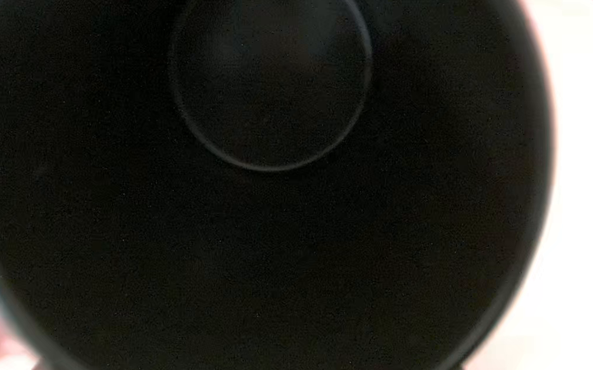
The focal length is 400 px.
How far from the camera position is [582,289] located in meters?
0.182

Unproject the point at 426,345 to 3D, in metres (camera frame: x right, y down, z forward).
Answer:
(0.019, 0.021, 0.061)

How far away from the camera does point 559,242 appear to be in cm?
17.2

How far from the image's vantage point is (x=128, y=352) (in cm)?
5.7

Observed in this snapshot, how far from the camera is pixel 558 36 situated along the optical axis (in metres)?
0.134

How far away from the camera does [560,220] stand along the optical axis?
167 mm

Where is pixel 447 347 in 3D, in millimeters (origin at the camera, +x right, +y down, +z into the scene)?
(21, 21, 59)

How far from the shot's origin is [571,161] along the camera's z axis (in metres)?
0.157

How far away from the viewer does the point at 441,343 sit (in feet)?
0.196

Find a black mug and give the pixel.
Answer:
[246,132]

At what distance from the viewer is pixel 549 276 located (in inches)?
7.04
